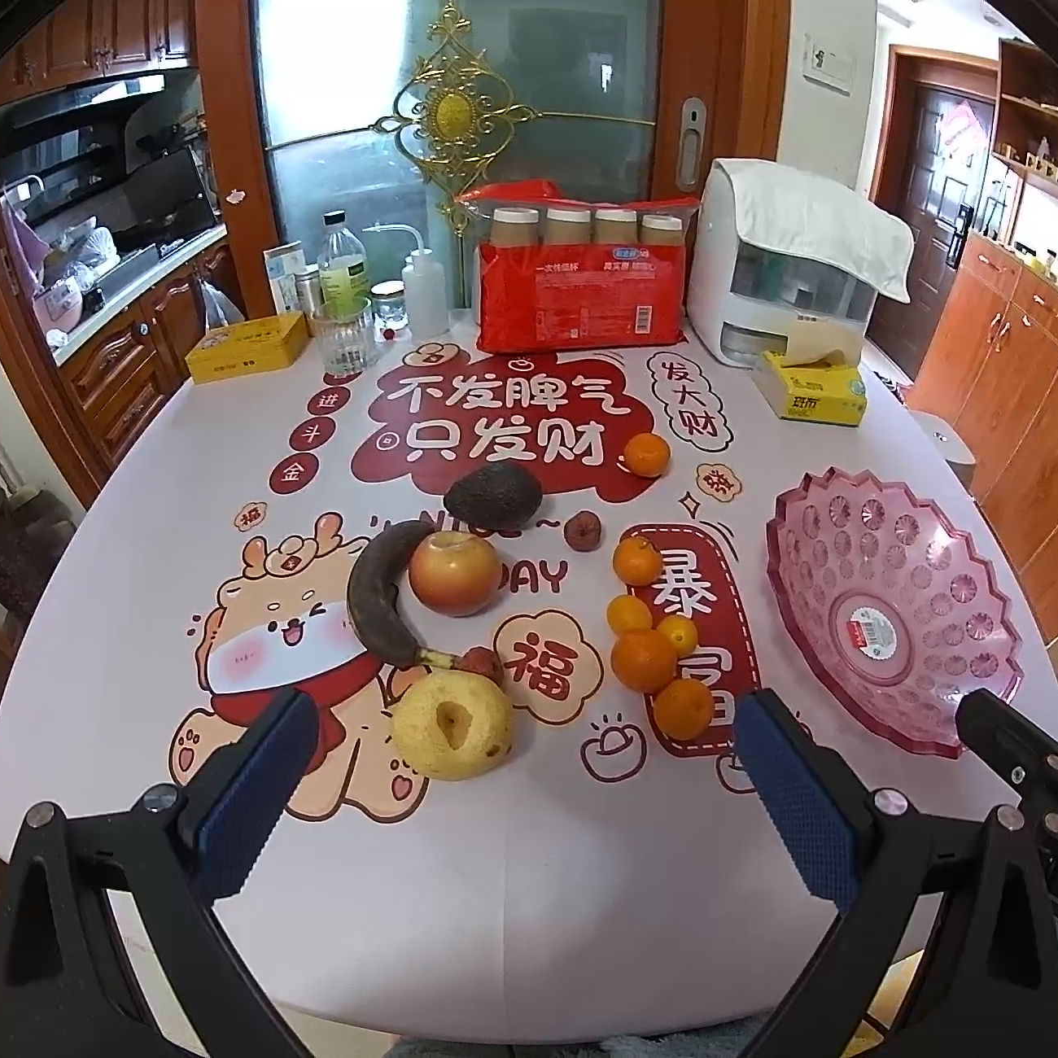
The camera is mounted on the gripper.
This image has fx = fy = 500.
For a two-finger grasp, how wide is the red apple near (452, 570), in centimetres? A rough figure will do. Approx. 6 cm
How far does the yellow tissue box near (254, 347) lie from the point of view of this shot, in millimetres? Approx. 607 mm
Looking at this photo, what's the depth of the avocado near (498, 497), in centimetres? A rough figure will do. Approx. 40 cm
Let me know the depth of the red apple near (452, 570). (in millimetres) Approx. 344 mm
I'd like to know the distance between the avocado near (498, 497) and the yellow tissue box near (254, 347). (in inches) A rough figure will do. Approx. 19 in
